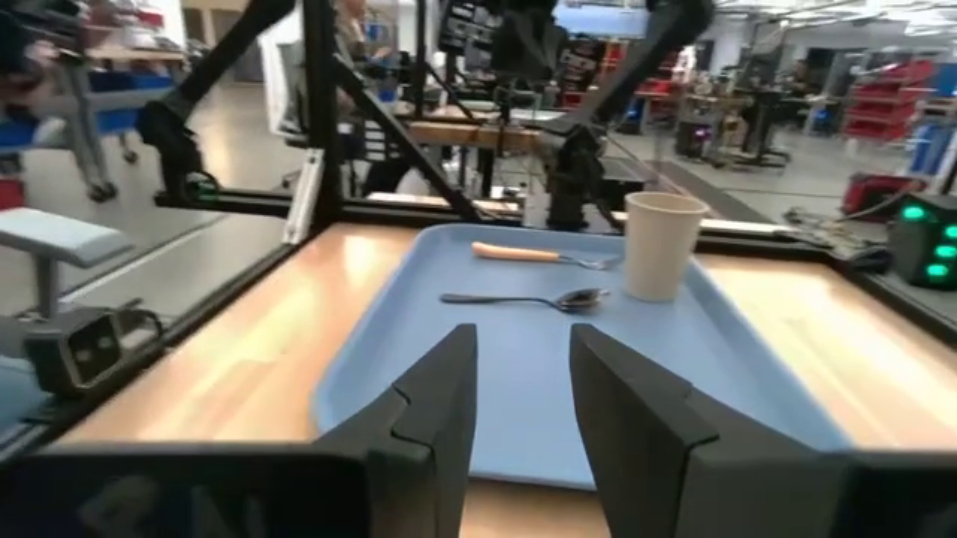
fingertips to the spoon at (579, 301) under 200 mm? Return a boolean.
false
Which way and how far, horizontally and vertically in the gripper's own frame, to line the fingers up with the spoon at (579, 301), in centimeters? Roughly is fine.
The alignment correction needed for the spoon at (579, 301) in gripper coordinates is 9 cm right and 16 cm down.
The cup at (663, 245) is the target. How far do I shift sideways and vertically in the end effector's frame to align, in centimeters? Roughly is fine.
To line the gripper up with the cup at (663, 245) in its own frame, it should move 18 cm right and 10 cm down.
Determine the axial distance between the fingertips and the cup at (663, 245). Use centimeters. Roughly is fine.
Along the gripper's pointing direction, the cup at (663, 245) lies ahead of the fingertips by 37 cm.
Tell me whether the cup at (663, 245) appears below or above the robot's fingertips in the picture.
The cup at (663, 245) appears above the robot's fingertips in the picture.
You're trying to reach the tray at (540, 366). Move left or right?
Measured against the claw, the tray at (540, 366) lies right.
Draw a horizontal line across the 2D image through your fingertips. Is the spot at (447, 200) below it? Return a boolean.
False.
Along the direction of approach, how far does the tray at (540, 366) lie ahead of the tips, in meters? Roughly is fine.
The along-axis distance from the fingertips to the tray at (540, 366) works out to 0.25 m.
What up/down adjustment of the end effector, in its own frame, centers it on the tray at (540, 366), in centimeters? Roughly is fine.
In gripper coordinates, the vertical correction needed to align with the tray at (540, 366) is 16 cm down.
